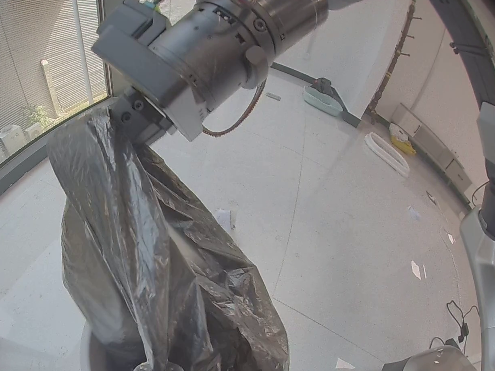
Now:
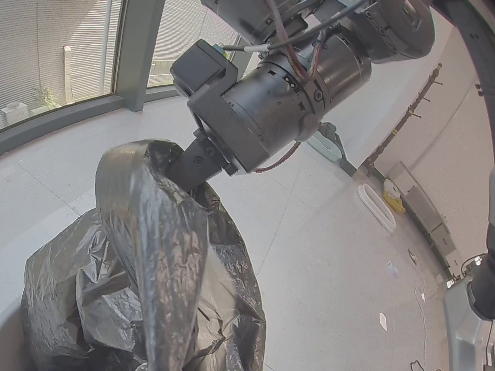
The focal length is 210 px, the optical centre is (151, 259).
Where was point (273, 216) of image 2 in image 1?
[290, 181]
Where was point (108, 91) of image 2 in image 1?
[102, 94]
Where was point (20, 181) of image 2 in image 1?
[47, 195]
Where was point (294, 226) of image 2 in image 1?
[312, 187]
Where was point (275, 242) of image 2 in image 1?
[297, 205]
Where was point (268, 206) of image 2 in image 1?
[283, 172]
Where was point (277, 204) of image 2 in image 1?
[291, 169]
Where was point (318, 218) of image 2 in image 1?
[332, 175]
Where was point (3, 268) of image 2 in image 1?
[54, 277]
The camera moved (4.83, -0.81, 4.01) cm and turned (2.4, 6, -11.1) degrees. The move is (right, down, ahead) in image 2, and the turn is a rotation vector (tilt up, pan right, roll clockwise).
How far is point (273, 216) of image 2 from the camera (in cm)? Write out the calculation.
Match in image 1: (290, 181)
Lens distortion: too large to triangulate
Estimated depth: about 73.2 cm
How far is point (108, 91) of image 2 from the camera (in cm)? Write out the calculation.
Match in image 1: (102, 94)
Lens distortion: too large to triangulate
Estimated depth: about 88.7 cm
